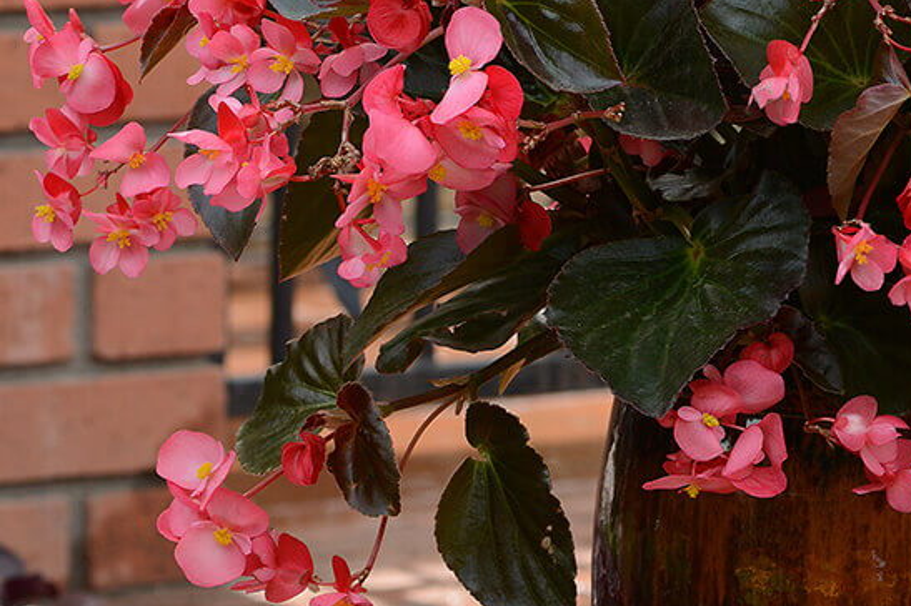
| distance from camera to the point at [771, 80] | 4.3 ft |
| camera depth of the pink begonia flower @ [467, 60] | 4.2 ft |
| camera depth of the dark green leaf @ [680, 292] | 4.5 ft |
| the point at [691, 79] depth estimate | 4.5 ft |
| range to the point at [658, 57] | 4.6 ft |
